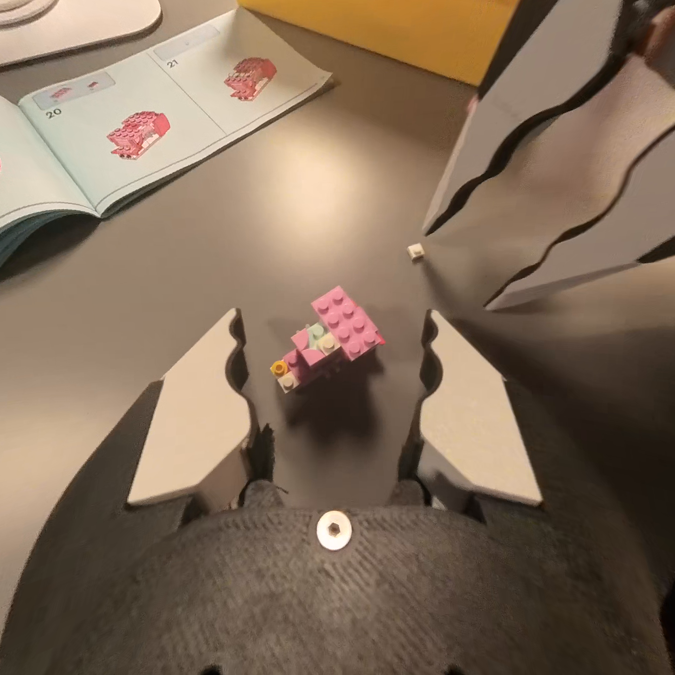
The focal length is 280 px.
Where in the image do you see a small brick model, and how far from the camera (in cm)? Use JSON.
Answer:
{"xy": [343, 328], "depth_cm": 12.3}

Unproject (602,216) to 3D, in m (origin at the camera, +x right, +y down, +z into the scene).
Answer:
(0.097, -0.044, 0.103)

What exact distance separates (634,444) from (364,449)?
0.14 meters

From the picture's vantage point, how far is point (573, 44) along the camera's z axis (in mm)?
89

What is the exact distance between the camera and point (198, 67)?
22.3 cm

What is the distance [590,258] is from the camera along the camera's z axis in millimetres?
109

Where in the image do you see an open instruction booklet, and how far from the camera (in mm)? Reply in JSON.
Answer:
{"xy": [146, 120], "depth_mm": 205}

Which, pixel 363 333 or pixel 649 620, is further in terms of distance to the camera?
pixel 363 333

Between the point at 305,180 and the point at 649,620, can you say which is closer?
the point at 649,620

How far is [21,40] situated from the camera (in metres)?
0.23

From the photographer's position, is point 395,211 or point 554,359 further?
point 395,211

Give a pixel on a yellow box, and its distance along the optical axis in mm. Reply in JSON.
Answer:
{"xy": [402, 33], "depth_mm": 209}

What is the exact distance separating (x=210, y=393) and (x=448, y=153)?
0.22m

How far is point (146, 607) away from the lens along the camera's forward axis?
1.63 inches

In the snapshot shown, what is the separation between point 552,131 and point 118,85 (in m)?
0.33

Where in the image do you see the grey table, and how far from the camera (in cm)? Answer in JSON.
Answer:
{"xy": [292, 226], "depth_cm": 18.3}

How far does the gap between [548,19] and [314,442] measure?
0.18 m

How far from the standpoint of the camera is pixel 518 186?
19.5 cm

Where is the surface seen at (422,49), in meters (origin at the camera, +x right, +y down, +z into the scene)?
(0.064, -0.216, 0.213)

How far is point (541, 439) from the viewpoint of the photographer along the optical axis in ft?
0.23

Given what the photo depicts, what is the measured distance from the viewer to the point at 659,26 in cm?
9.9
